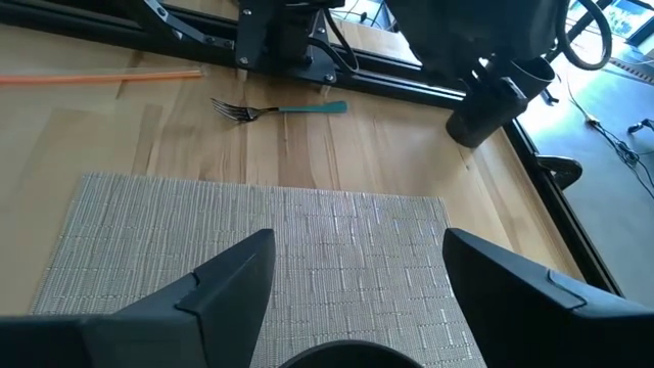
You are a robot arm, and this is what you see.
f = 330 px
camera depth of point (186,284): 67 millimetres
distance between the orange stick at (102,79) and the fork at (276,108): 181 millimetres
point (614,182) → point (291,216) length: 2772 millimetres
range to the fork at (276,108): 395 millimetres
